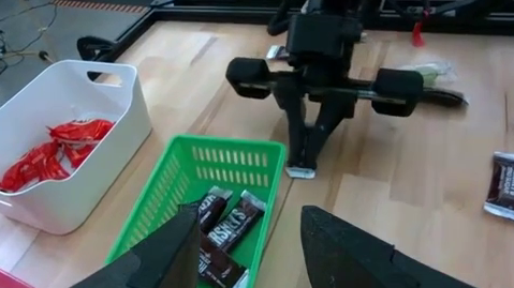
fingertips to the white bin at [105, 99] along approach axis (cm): 36
